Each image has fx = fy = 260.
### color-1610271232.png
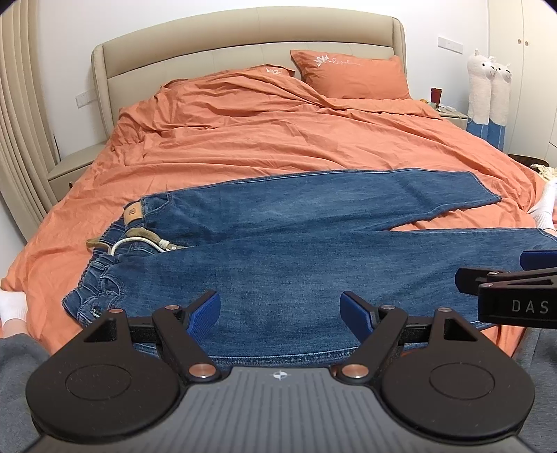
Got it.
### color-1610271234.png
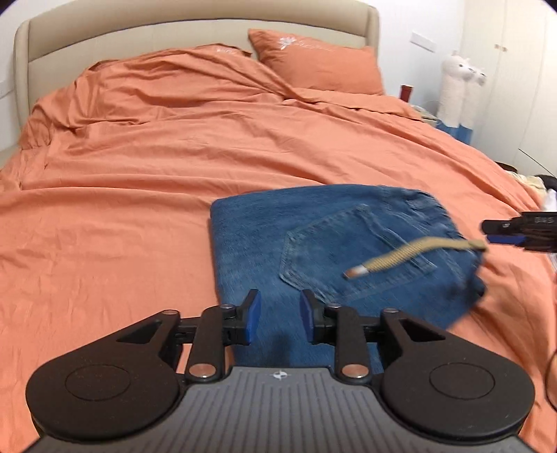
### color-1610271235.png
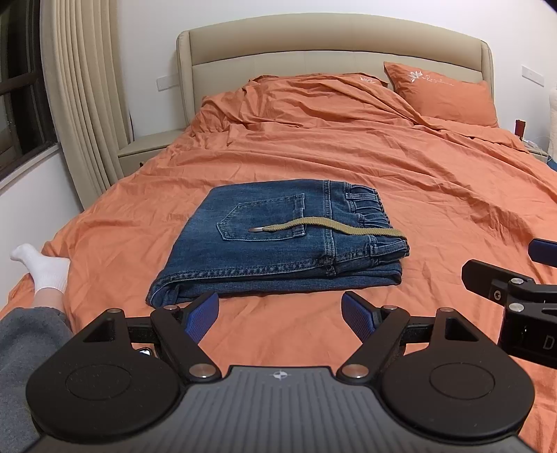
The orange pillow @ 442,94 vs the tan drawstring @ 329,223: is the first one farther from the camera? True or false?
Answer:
true
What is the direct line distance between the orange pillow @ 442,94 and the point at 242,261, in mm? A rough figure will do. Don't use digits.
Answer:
one thousand two hundred ninety-two millimetres
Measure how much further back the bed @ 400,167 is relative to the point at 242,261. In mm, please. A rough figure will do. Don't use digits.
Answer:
two hundred eighty-six millimetres
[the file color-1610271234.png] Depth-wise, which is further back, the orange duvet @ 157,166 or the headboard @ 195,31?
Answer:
the headboard
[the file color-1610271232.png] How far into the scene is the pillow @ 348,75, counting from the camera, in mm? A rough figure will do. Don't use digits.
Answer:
one thousand one hundred twenty-five millimetres
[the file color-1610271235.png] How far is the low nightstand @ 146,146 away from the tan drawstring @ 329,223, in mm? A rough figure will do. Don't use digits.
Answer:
one thousand three hundred forty-eight millimetres
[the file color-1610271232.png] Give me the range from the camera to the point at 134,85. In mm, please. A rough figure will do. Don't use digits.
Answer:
one thousand ninety-one millimetres
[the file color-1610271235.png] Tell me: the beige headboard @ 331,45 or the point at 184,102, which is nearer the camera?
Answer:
the beige headboard @ 331,45
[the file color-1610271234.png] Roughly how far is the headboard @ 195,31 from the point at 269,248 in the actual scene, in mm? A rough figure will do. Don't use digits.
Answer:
one thousand ninety-six millimetres
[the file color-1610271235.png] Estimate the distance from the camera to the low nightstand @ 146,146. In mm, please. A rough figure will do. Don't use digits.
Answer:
one thousand two hundred eighty-nine millimetres
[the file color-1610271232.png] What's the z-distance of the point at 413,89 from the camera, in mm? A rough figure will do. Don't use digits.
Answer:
one thousand four hundred fifty-nine millimetres
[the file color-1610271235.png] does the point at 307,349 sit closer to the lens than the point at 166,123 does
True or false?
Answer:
true
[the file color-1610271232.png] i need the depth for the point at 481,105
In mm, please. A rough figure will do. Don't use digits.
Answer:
one thousand two hundred seventy-eight millimetres
